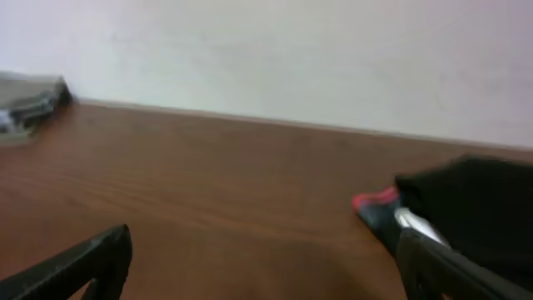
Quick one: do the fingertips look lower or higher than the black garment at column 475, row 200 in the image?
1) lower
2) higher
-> 1
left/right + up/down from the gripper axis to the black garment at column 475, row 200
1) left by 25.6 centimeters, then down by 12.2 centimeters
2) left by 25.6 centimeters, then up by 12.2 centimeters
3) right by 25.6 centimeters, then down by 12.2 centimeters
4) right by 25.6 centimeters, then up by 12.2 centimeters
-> 3
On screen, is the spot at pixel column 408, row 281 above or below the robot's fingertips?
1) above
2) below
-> 2
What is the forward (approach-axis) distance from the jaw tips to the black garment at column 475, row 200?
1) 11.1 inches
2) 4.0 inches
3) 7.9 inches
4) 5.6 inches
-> 3
